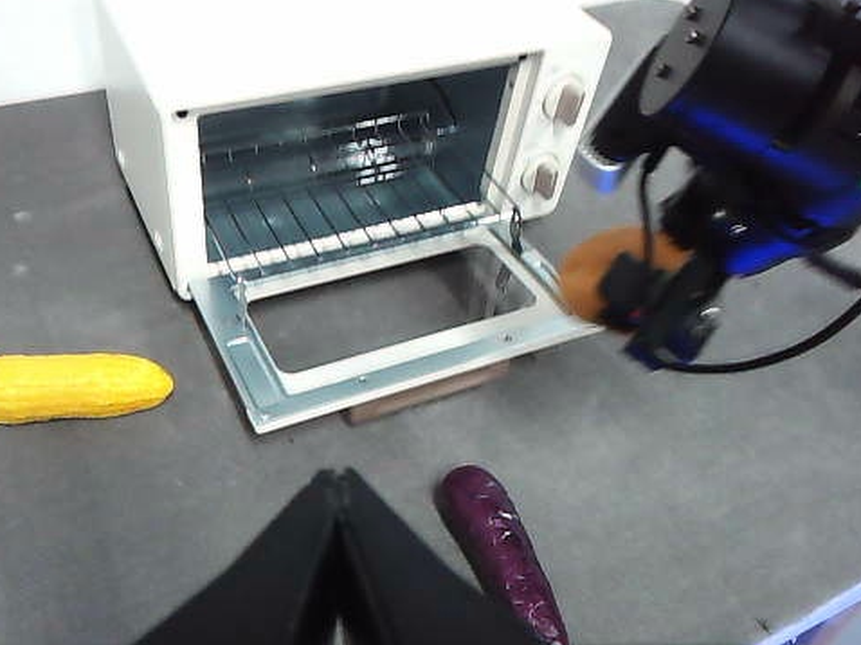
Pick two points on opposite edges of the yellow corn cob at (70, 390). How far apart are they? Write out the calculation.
Real size ≈ 4.3 cm
Endpoints: (70, 356), (71, 417)
Apparent size = √((71 - 70)² + (417 - 356)²) = 61 px
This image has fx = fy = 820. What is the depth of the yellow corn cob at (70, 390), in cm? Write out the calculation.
Distance = focal length · real size / apparent size = 820 · 4.3 / 61 = 57.8 cm
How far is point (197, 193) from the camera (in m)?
0.59
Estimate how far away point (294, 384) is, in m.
0.58
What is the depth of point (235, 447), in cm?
58.7
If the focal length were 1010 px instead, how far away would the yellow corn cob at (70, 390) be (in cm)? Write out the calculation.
Distance = focal length · real size / apparent size = 1010 · 4.3 / 61 = 71.2 cm
